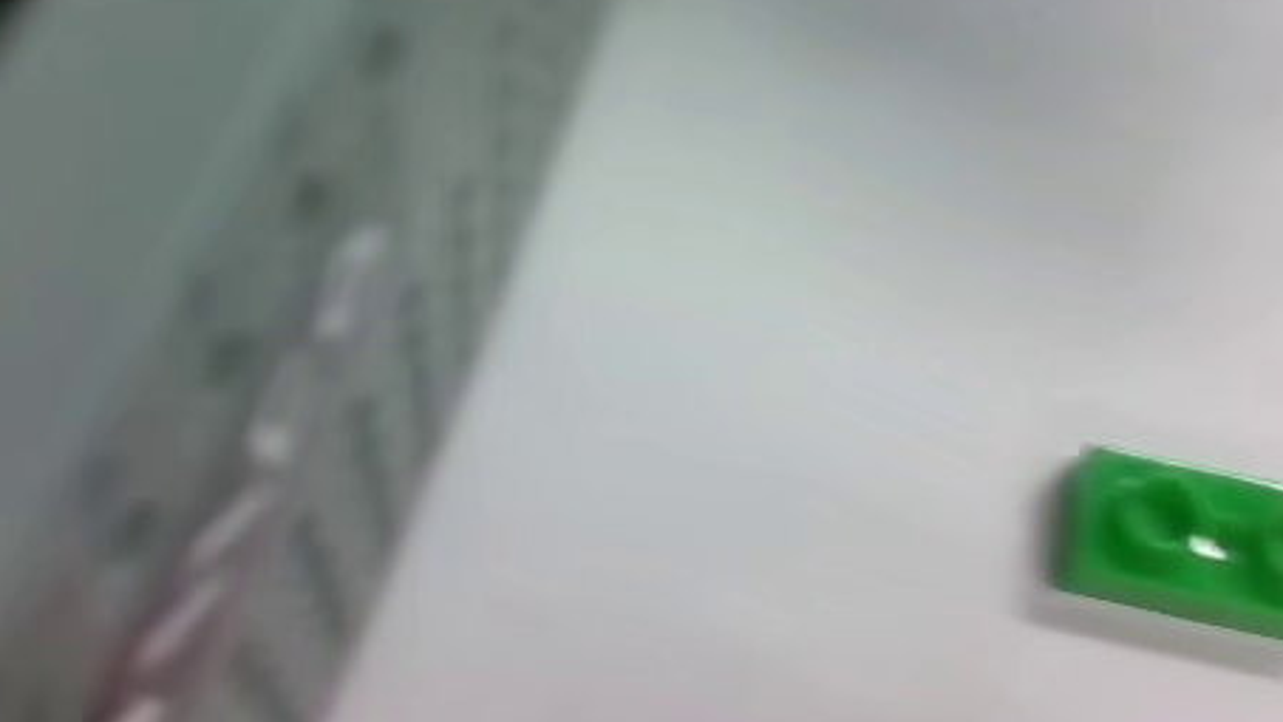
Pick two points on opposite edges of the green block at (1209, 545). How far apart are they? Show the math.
Actual size ≈ 1.6 cm
Edges: (1194, 618), (1224, 477)
Apparent size = √((1224 - 1194)² + (618 - 477)²) = 144 px
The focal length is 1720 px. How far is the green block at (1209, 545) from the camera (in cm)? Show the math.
Depth = focal length · actual size / apparent size = 1720 · 1.6 / 144 = 19.1 cm
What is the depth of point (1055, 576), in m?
0.206
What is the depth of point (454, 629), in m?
0.205
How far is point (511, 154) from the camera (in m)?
0.171
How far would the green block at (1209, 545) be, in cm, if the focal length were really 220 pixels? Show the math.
Depth = focal length · actual size / apparent size = 220 · 1.6 / 144 = 2.4 cm
